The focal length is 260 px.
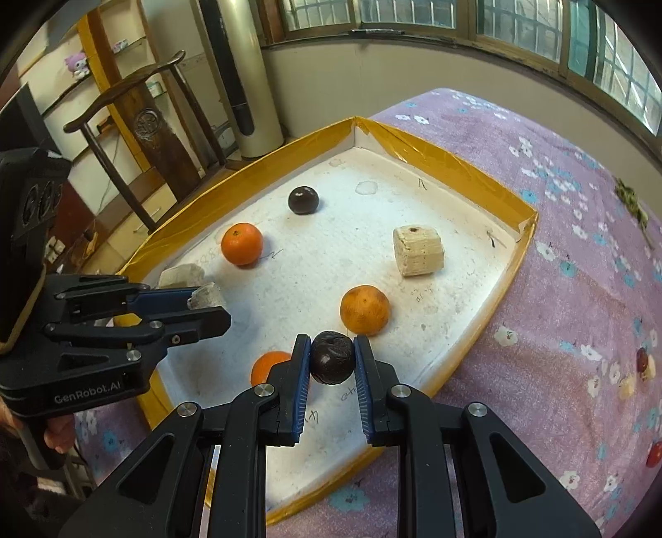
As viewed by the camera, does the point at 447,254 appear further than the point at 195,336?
Yes

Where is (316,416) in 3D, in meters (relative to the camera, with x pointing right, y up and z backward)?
(-0.007, -0.086, -0.139)

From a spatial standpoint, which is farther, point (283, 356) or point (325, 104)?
point (325, 104)

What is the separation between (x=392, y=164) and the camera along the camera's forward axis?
0.846 feet

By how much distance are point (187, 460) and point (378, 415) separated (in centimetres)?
5.8

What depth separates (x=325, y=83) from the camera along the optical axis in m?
1.253

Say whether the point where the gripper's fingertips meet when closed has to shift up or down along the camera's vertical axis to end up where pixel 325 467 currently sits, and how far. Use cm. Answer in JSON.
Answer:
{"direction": "down", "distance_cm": 7.8}

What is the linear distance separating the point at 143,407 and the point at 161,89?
6.120ft

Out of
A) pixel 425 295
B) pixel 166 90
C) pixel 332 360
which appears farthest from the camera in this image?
pixel 166 90

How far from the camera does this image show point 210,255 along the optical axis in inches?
8.40

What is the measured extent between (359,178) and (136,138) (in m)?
0.753

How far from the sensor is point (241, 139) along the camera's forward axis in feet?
5.212

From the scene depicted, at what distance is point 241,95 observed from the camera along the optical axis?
4.148 feet

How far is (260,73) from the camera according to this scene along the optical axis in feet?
4.041

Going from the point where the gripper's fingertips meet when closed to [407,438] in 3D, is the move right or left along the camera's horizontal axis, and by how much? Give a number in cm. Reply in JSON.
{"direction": "right", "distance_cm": 2.0}

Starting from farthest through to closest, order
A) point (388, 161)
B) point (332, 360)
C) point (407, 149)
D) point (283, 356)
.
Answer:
point (388, 161), point (407, 149), point (283, 356), point (332, 360)

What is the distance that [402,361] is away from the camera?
0.499 ft

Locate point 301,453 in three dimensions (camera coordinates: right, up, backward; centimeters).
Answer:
(-1.7, -10.8, -12.7)

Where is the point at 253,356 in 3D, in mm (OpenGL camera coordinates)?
(-52, -55, -163)

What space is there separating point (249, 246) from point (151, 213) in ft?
4.505

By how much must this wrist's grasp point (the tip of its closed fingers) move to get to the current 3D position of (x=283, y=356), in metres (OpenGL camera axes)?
(-0.027, -0.009, -0.008)

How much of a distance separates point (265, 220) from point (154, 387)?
0.171m

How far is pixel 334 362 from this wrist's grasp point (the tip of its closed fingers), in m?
0.026

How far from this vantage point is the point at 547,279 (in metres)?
0.166

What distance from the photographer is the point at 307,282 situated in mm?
190

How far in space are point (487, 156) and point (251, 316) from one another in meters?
0.345
